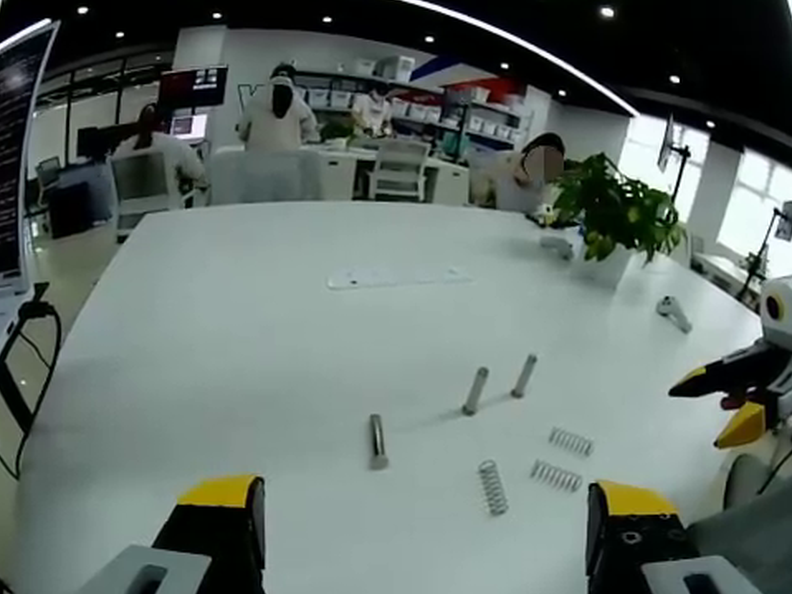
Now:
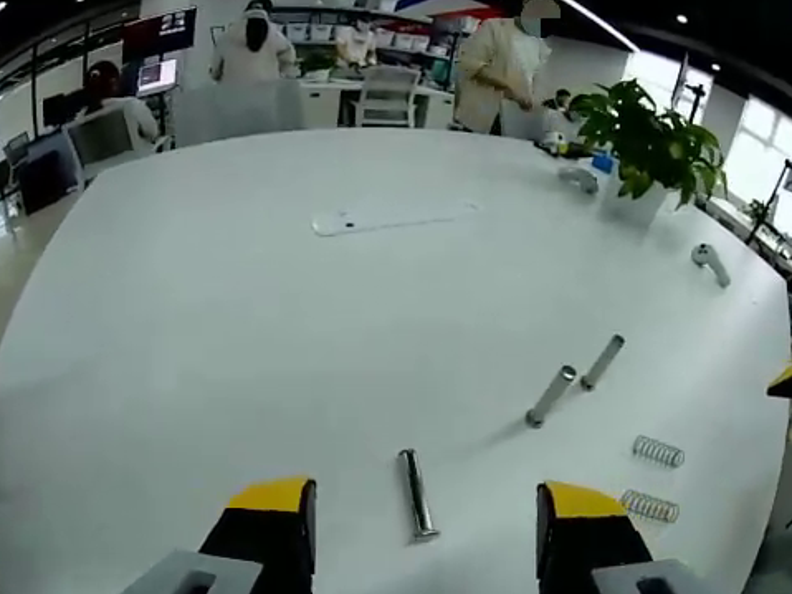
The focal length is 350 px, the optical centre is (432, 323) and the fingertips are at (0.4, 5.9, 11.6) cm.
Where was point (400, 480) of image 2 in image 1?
[367, 433]
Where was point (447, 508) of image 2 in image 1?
[397, 453]
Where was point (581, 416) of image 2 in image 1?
[508, 412]
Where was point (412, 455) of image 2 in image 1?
[378, 419]
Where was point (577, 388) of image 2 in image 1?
[508, 395]
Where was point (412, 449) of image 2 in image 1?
[378, 415]
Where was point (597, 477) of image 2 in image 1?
[515, 450]
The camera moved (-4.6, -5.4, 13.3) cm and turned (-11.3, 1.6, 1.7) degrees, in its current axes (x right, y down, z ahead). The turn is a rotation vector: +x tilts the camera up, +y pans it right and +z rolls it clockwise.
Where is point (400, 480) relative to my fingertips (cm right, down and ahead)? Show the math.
Same point in image 1: (367, 433)
Lens distortion: small
Corrected for the turn = (367, 433) rotated by (11.3, -1.6, -1.7) degrees = (362, 363)
Parallax in y = 363 - 480 = -117 px
Pixels from centre = 363 - 323 = 40 px
Depth = (focal length × move down - pixels from centre × move ahead) / parallax = (350 × (-5.4) - 40 × 13.3) / (-117) = (-1890 - 532) / (-117) = -2422 / (-117) = 20.7 cm
Right of the camera ≈ -2.0 cm
Down from the camera ≈ 10.0 cm
From the fingertips = (right, down, depth) - fingertips = (-2.0, 10.0, 20.7) - (0.4, 5.9, 11.6) = (-2.4, 4.1, 9.1) cm
Is that point where the fingertips would close? no
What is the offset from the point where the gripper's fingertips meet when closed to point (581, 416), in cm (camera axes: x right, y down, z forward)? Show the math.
Same point in image 1: (508, 412)
Lens distortion: too large to triangulate
Depth by eye ≈ 26.6 cm
Right of the camera ≈ 12.4 cm
Down from the camera ≈ 7.7 cm
From the fingertips = (right, down, depth) - fingertips = (12.4, 7.7, 26.6) - (0.4, 5.9, 11.6) = (12.0, 1.8, 15.0) cm
Is that point where the fingertips would close? no
